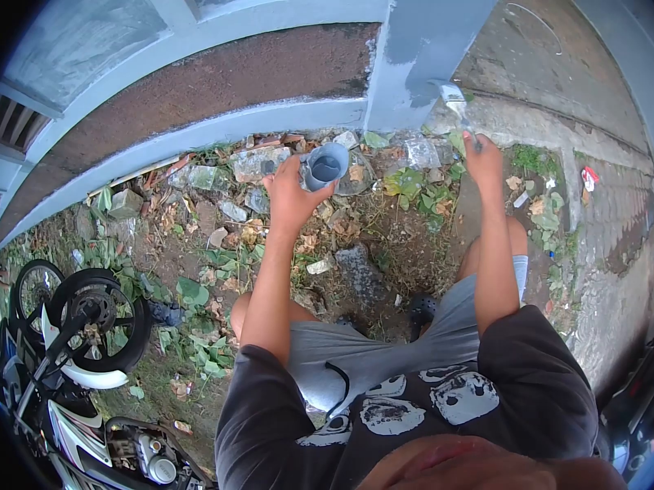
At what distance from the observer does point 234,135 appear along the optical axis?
72.4cm

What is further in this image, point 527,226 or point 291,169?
point 527,226

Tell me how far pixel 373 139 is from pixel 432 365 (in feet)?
2.163

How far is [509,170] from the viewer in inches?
31.87

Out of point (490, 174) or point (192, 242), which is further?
point (192, 242)

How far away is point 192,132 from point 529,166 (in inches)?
52.64

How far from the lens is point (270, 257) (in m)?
0.415

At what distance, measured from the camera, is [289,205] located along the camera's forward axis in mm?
404

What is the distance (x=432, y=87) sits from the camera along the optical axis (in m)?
0.486

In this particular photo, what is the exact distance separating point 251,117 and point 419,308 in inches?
33.02

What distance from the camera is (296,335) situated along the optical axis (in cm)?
47.0

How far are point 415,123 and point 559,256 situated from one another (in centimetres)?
97.5

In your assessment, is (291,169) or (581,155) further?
(581,155)

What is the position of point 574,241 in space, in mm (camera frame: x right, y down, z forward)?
(1222, -13, 789)

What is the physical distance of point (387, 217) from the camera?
835 millimetres

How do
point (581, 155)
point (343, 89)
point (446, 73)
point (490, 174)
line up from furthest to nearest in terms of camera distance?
point (581, 155) > point (343, 89) > point (446, 73) > point (490, 174)

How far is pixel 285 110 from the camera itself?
2.132 ft

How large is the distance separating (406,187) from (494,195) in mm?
453

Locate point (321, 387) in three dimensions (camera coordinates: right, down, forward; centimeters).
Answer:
(-1.7, 28.6, 44.8)

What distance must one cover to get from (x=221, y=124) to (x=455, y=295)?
0.814 meters

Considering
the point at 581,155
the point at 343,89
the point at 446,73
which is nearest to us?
the point at 446,73

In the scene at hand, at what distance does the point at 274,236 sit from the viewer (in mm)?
416

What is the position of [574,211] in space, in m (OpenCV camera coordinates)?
(1.158, -0.157, 0.742)
